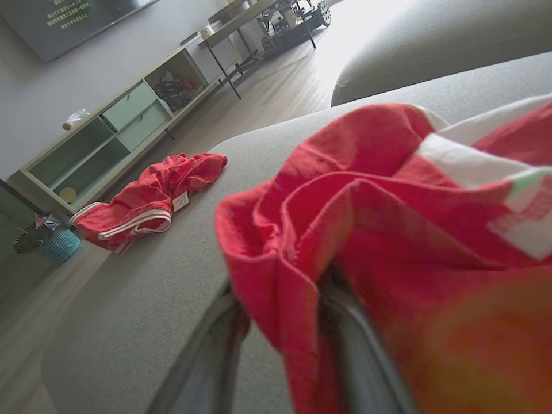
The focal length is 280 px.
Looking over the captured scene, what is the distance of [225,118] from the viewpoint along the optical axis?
7.128 feet

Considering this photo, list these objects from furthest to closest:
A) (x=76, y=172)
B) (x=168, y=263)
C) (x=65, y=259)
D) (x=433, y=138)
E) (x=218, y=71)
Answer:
1. (x=218, y=71)
2. (x=76, y=172)
3. (x=65, y=259)
4. (x=168, y=263)
5. (x=433, y=138)

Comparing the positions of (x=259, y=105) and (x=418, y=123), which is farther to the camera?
(x=259, y=105)

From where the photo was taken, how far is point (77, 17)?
6.801 ft

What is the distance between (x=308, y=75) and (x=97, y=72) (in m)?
1.613

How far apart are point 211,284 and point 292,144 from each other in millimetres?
204

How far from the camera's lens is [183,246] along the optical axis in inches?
12.66

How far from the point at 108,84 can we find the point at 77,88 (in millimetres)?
233

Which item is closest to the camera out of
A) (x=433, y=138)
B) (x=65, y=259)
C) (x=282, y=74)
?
(x=433, y=138)

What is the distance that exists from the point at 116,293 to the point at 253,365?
24.6 cm

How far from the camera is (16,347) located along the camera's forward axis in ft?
4.057

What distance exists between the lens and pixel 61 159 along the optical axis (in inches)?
76.53

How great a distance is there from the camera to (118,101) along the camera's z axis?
6.529 ft

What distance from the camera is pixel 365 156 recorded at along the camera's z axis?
5.61 inches

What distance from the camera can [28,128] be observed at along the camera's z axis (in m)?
1.898

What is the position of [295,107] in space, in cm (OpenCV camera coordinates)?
(11.2, -55.0, 162.8)

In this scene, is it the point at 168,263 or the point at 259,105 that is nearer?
the point at 168,263

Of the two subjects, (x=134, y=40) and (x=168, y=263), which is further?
(x=134, y=40)

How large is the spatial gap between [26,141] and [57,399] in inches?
87.40

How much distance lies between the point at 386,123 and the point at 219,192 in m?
0.259

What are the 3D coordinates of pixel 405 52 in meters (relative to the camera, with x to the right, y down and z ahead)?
(0.219, -0.262, 0.491)

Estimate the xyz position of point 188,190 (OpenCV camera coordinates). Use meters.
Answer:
(-0.125, -0.023, 0.415)

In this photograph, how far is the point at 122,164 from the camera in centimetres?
202.7
